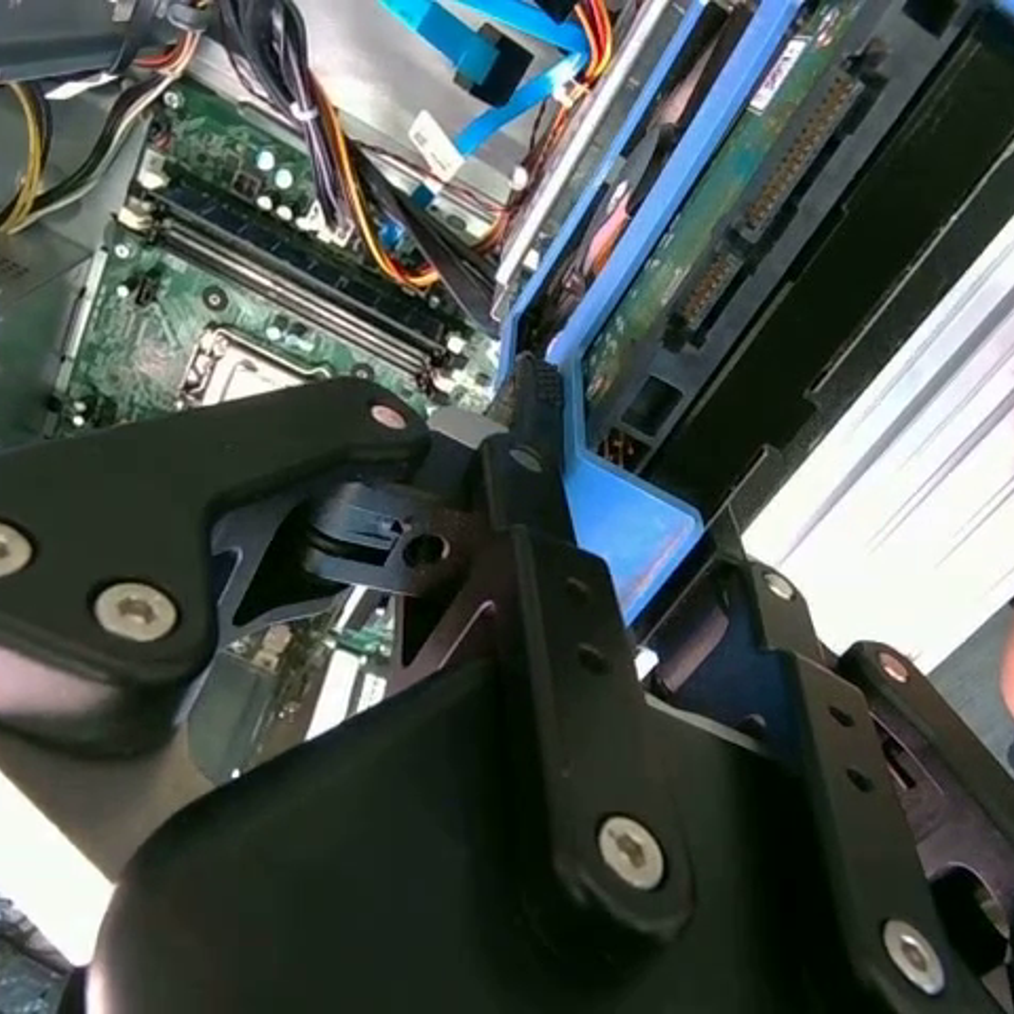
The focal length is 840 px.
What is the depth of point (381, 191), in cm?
31.2
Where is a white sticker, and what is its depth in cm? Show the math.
Position in the image: (427, 136)
Endpoints: (415, 119), (453, 172)
Apparent span = √((453 − 415)² + (172 − 119)²) = 65 px
True span ≈ 2.5 cm
Distance = focal length × true span ÷ apparent span = 840 × 2.5 ÷ 65 = 32.3 cm
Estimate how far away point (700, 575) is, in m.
0.131
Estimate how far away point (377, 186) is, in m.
0.312
